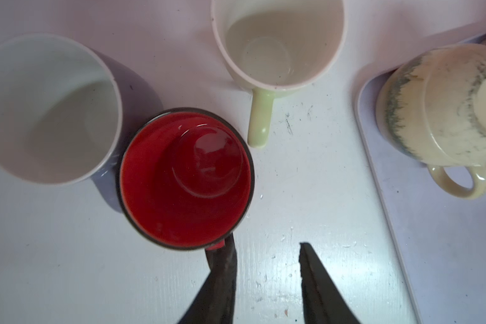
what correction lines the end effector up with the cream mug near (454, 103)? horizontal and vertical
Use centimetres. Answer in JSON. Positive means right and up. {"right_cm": 13.9, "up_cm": 3.8}
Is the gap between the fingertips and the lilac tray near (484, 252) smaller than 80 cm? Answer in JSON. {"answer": true}
